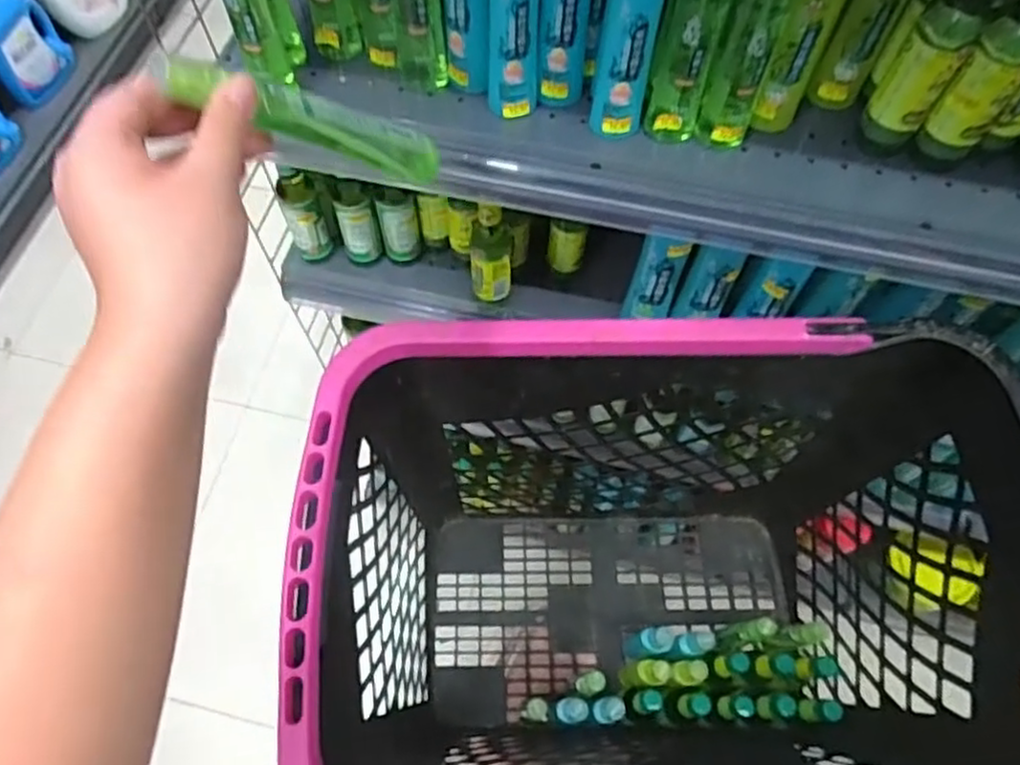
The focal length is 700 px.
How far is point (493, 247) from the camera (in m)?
0.657
